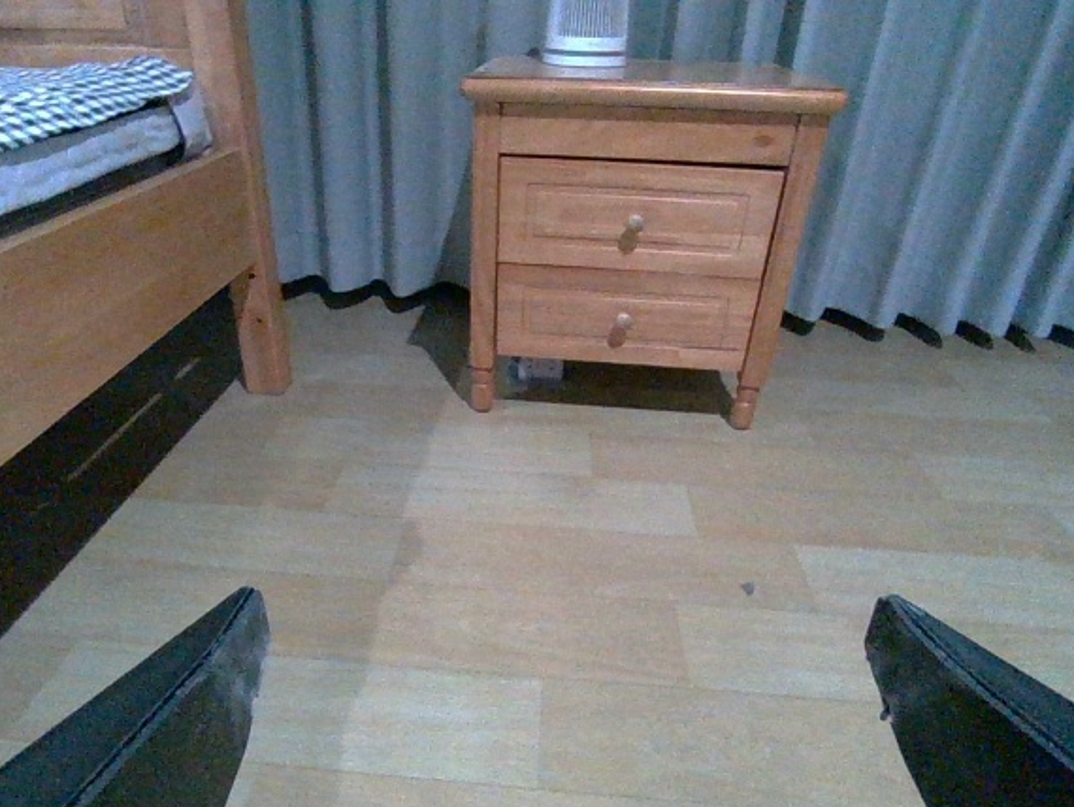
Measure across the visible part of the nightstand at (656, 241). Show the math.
Physical size ≈ 44.1 cm
Endpoints: (473, 232), (797, 249)
Apparent size = √((797 - 473)² + (249 - 232)²) = 324 px
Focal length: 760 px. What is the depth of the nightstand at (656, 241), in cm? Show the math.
Depth = focal length × physical size / apparent size = 760 × 44.1 / 324 = 103.4 cm
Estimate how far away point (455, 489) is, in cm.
103.0
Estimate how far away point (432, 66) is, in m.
1.213
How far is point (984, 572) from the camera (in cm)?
90.4
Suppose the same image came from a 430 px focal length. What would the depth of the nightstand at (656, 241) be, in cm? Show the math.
Depth = focal length × physical size / apparent size = 430 × 44.1 / 324 = 58.5 cm
